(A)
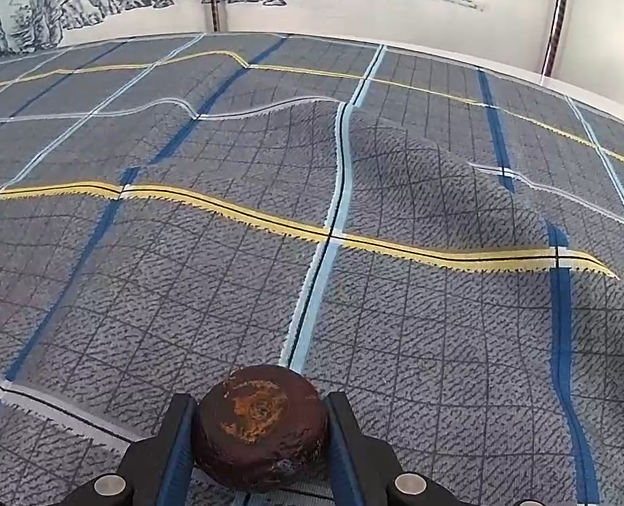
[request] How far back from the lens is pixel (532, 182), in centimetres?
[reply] about 23.3 centimeters
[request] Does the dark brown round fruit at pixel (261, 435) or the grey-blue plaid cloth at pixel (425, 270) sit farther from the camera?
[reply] the grey-blue plaid cloth
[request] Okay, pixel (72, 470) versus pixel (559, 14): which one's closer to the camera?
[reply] pixel (72, 470)
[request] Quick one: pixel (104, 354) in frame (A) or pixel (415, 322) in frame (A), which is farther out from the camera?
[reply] pixel (415, 322) in frame (A)
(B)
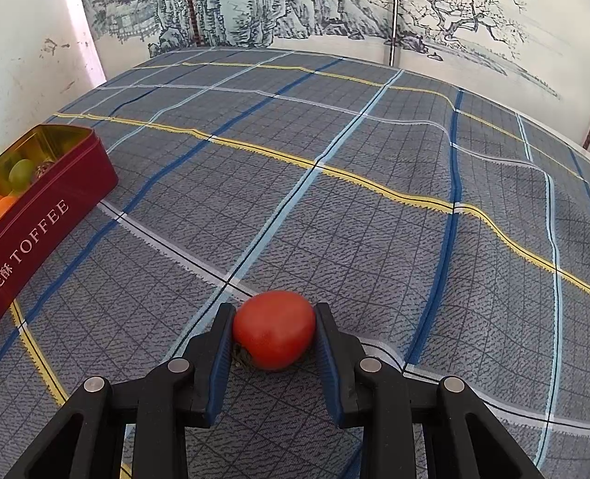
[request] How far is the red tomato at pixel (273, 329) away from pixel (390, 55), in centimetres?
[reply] about 61.5 centimeters
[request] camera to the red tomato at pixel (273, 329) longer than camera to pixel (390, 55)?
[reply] no
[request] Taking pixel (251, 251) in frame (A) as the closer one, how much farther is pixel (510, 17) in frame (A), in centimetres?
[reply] about 29.8 centimeters
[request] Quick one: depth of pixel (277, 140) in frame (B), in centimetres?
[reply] about 23.2 centimeters
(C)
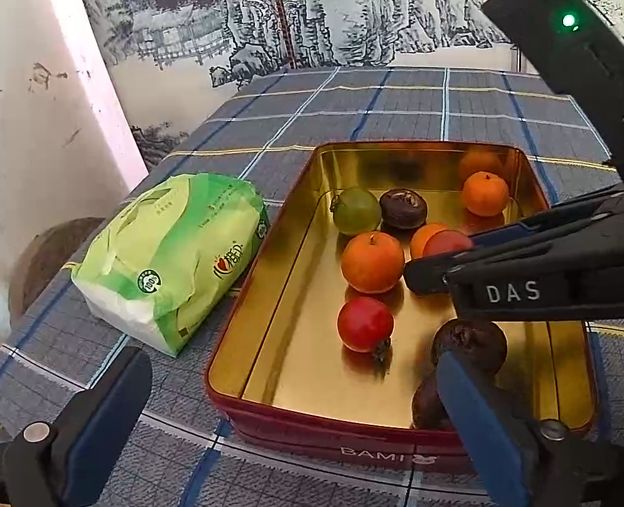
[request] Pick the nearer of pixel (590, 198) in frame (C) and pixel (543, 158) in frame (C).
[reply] pixel (590, 198) in frame (C)
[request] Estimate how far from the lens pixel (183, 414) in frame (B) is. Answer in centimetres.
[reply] about 6.3 centimeters
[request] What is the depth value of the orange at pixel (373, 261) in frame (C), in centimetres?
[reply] about 23.4 centimeters
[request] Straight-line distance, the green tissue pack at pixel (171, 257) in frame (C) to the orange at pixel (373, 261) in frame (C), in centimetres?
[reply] about 12.8 centimeters
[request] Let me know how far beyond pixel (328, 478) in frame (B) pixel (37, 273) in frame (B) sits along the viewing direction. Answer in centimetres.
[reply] about 6.1 centimeters
